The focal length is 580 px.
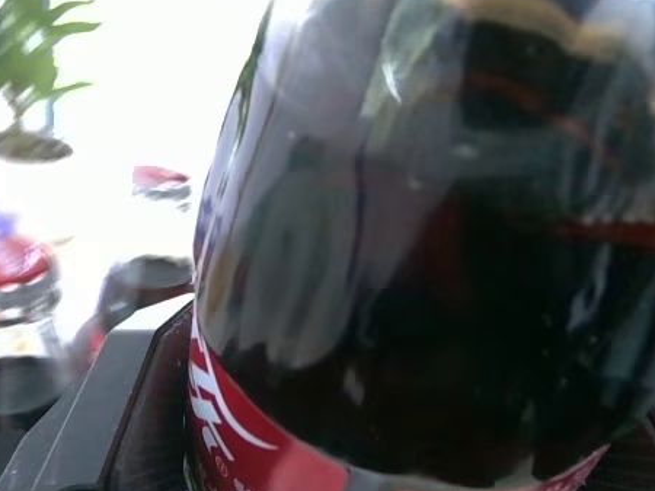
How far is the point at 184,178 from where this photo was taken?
247mm

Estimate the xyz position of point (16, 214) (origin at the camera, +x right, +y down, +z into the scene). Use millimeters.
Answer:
(-263, -26, 478)

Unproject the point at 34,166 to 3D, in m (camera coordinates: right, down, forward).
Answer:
(-0.246, -0.066, 0.475)

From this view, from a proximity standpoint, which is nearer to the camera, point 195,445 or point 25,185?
point 195,445

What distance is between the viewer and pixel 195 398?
68 millimetres

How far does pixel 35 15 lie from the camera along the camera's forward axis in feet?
1.622

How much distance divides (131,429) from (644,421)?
0.190 ft

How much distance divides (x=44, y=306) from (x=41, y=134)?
0.414 metres

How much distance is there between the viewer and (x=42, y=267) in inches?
6.84

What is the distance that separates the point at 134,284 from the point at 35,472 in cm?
19.9

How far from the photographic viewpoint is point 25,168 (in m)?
0.472

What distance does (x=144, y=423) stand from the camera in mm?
64

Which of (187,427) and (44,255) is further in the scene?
(44,255)

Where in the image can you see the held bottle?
(454, 279)

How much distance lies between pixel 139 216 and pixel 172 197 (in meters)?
0.016

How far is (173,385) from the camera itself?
73mm

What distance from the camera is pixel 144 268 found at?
0.252m

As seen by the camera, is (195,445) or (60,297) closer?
(195,445)
